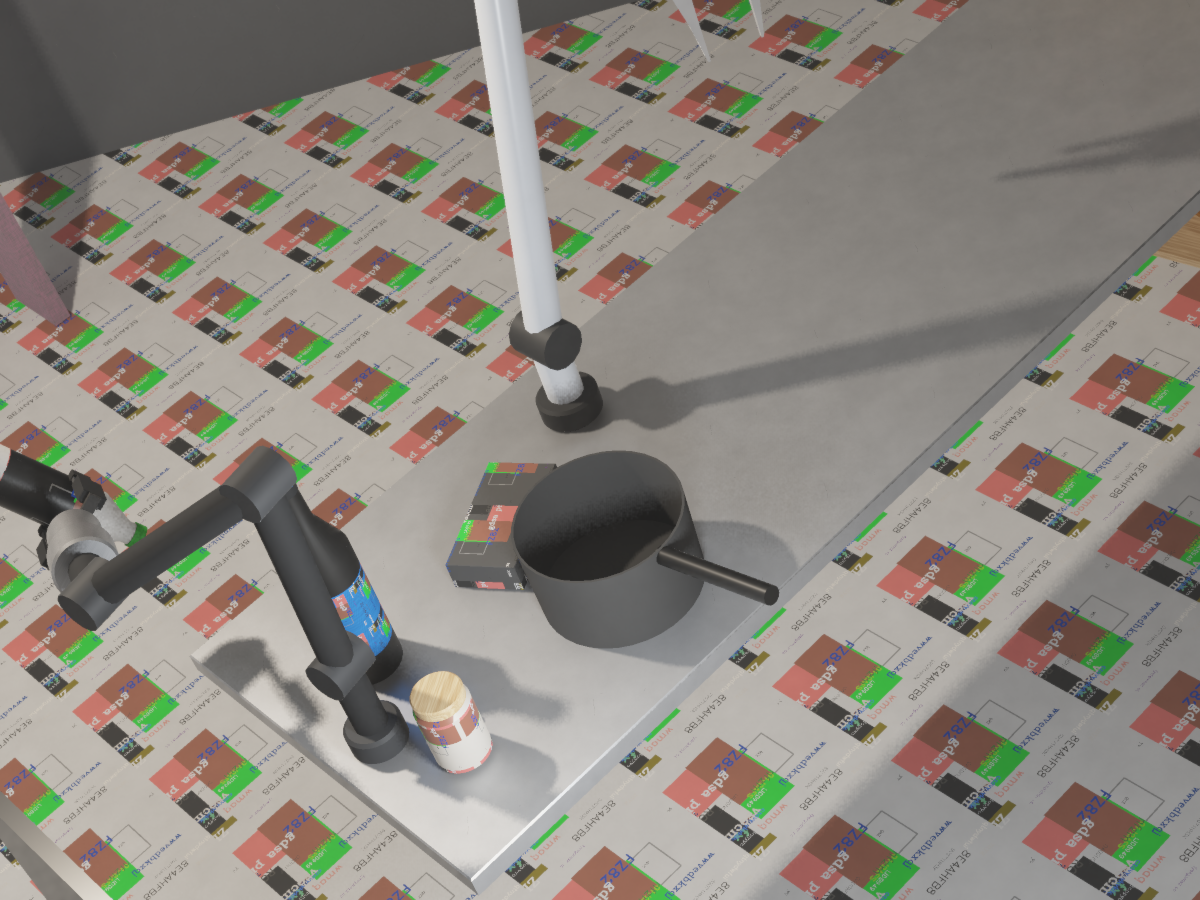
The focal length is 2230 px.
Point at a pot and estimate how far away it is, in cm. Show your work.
Position in the image: (610, 537)
Edges: (612, 451), (663, 631)
Size in pixels = √((663 − 612)² + (631 − 451)²) = 187 px
Physical size ≈ 22.0 cm
Distance from the camera = focal length × physical size / size in pixels = 2230 × 22.0 / 187 = 262.4 cm
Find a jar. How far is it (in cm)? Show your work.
Position in the image: (450, 722)
Edges: (427, 675), (473, 768)
Size in pixels = √((473 − 427)² + (768 − 675)²) = 104 px
Physical size ≈ 11.5 cm
Distance from the camera = focal length × physical size / size in pixels = 2230 × 11.5 / 104 = 246.6 cm
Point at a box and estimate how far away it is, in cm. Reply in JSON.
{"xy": [491, 528], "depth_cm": 261.3}
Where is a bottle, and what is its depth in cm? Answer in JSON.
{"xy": [54, 496], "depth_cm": 249.5}
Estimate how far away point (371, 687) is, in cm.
241.4
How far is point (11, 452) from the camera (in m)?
2.49
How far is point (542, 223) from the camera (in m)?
2.59
